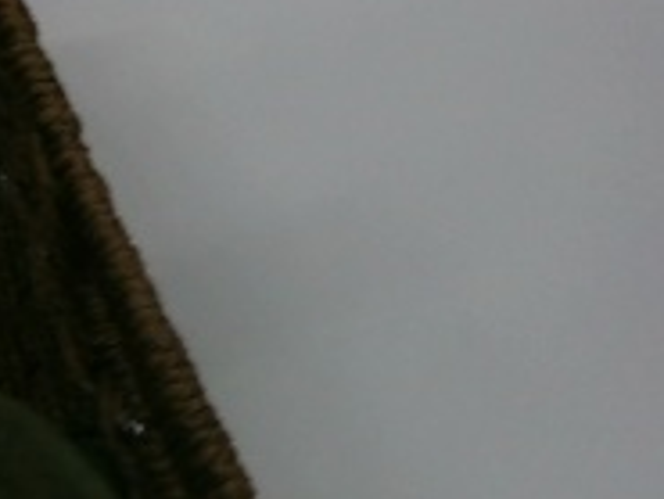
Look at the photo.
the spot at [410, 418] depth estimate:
27.4 centimeters
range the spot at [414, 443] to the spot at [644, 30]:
24.9 centimeters
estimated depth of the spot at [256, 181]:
30.7 centimeters
